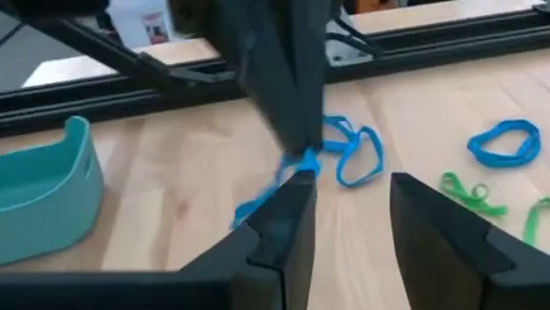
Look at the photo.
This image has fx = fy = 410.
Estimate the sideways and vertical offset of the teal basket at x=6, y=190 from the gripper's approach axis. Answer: Left 28.1 cm / down 12.8 cm.
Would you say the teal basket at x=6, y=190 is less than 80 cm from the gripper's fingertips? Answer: Yep.
